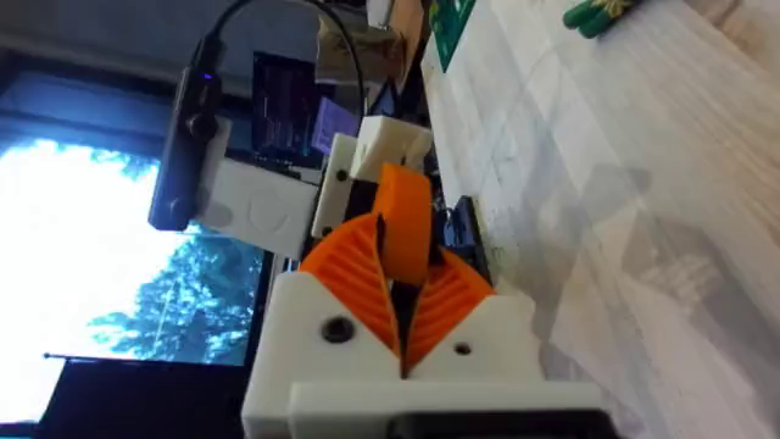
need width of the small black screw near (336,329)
1.1 cm
